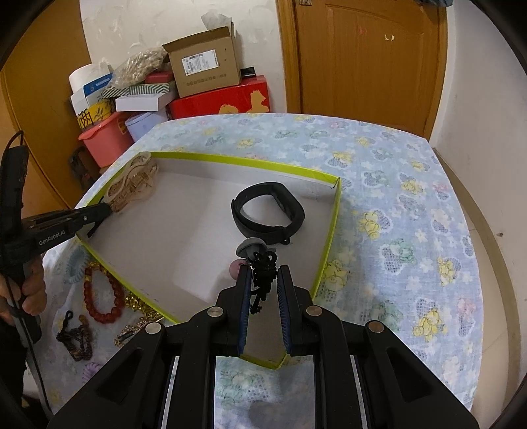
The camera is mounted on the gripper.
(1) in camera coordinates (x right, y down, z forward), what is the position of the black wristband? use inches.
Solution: (0.3, 0.4, 6.0)
